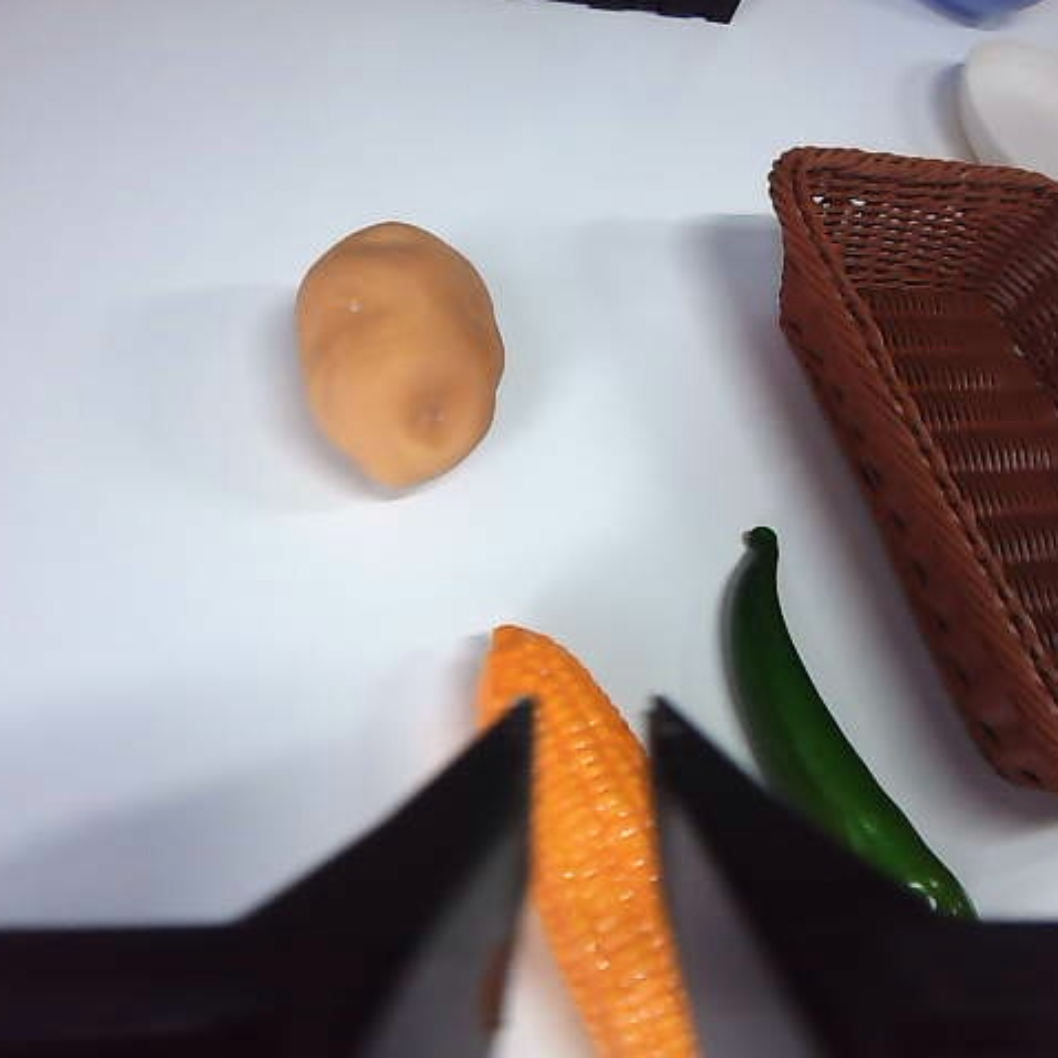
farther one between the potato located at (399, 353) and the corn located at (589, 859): the potato
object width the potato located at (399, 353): 6 centimetres
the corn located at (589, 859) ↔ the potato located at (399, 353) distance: 15 centimetres
